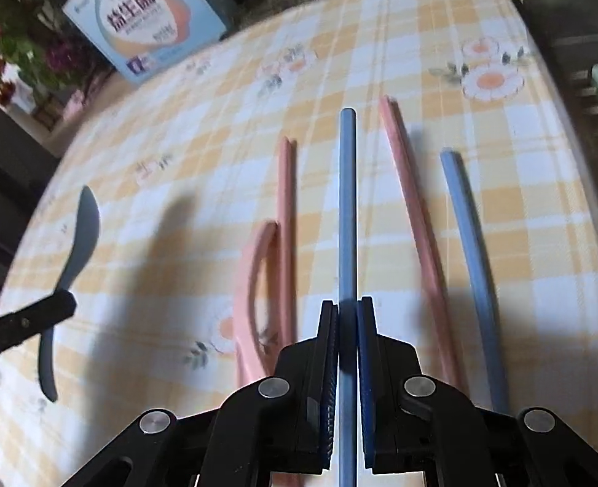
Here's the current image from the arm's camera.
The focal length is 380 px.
Which is nearer to the camera, would you say: point (409, 221) or point (403, 335)?
a. point (403, 335)
b. point (409, 221)
a.
Which is nearer to the camera, would you say: point (114, 149) or point (72, 69)?
a. point (72, 69)
b. point (114, 149)
b.
Which is nearer to the camera, would you say: point (401, 277) or point (171, 274)?
a. point (171, 274)
b. point (401, 277)
b.
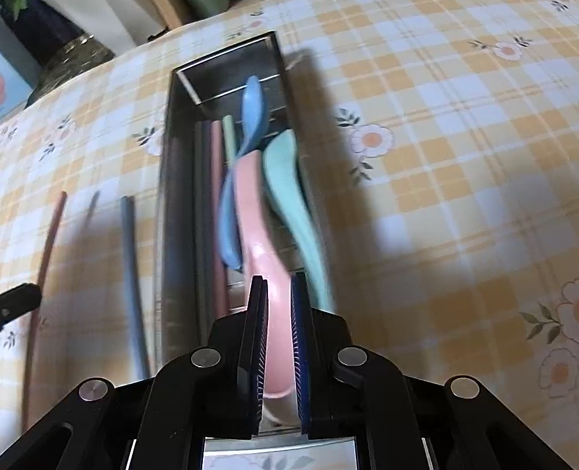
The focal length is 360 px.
Which is nearer to the camera, would you say: point (245, 149) or point (279, 14)?
a. point (245, 149)
b. point (279, 14)
a.
Which is nearer to the camera, would you say: point (9, 11) or point (464, 148)?
a. point (464, 148)
b. point (9, 11)
a.
Which is nearer to the camera, would you say: point (232, 192) or point (388, 347)?
a. point (232, 192)
b. point (388, 347)
b.
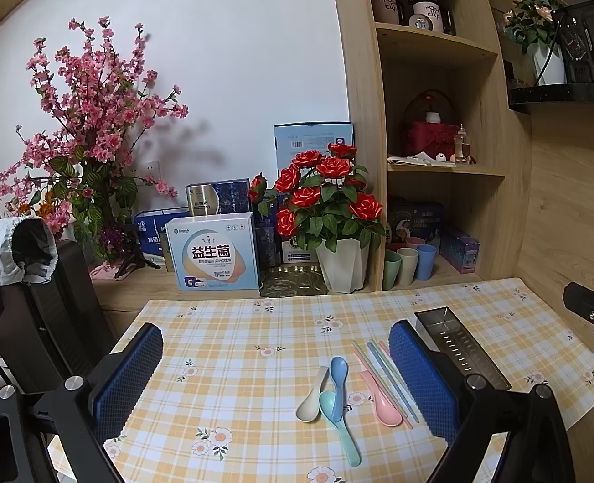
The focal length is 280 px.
Which is nearer to the camera, would you say: point (413, 262) or point (350, 412)?
a. point (350, 412)
b. point (413, 262)
a.
Which is nearer to the camera, would you say: point (183, 353) or point (463, 82)?
a. point (183, 353)
b. point (463, 82)
a.
Which is nearer to the camera, would you say: point (487, 130) or point (384, 377)?
a. point (384, 377)
b. point (487, 130)
a.
